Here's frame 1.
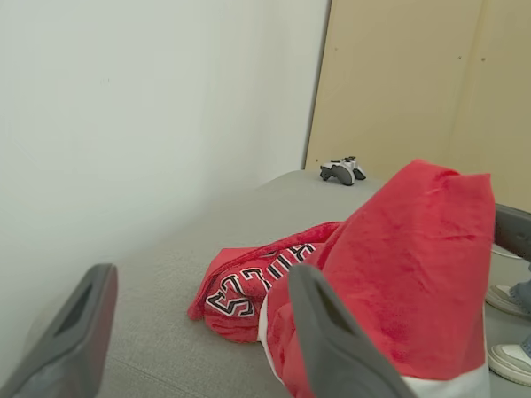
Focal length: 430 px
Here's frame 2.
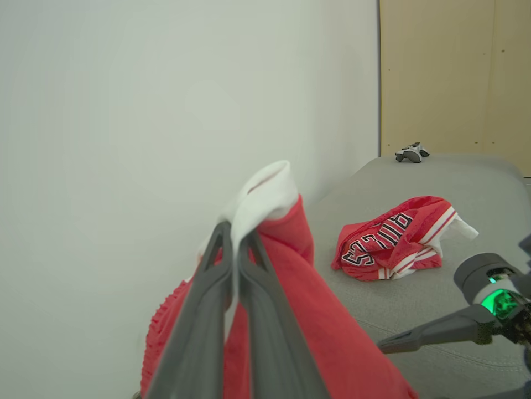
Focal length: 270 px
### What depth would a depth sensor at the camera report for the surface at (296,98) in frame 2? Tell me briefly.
Roughly 118.1 cm from the viewpoint.

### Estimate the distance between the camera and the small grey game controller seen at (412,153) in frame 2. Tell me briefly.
117.8 cm, roughly.

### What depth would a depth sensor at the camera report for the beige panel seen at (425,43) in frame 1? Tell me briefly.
Looks like 205.4 cm.

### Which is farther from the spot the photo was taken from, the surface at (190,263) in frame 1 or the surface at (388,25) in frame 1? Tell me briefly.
The surface at (388,25) in frame 1.

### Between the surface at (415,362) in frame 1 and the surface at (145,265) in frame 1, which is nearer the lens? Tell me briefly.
The surface at (415,362) in frame 1 is the nearer one.

